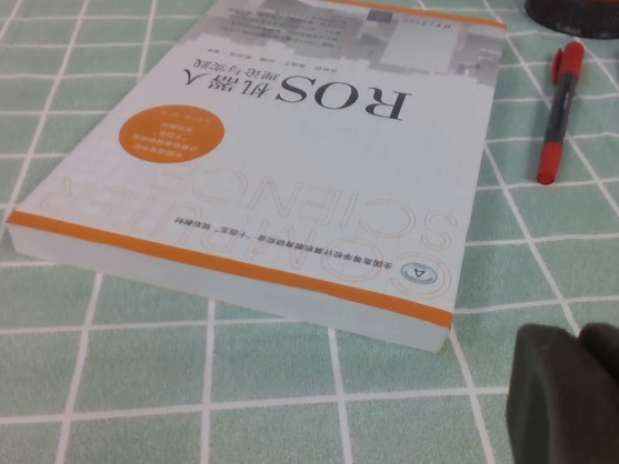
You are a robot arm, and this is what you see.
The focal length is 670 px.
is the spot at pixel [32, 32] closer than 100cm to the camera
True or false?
true

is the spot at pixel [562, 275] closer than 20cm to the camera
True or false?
false

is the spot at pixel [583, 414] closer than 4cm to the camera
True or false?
false

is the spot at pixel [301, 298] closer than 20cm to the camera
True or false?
false

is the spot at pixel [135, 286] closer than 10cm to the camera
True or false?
false

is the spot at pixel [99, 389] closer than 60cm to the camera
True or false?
true

